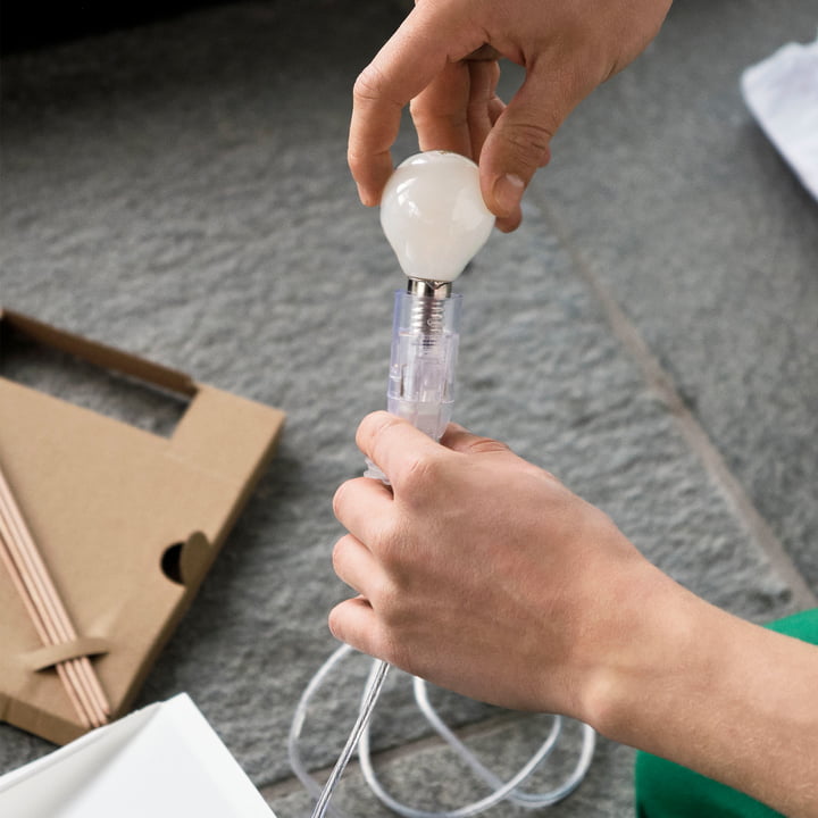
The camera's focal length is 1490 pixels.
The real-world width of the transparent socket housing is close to 2.5 cm.
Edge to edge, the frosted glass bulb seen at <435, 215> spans 4.4 cm.
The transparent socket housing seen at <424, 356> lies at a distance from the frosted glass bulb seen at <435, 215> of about 5.6 cm.
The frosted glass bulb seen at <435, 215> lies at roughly 57.9 cm from the camera.
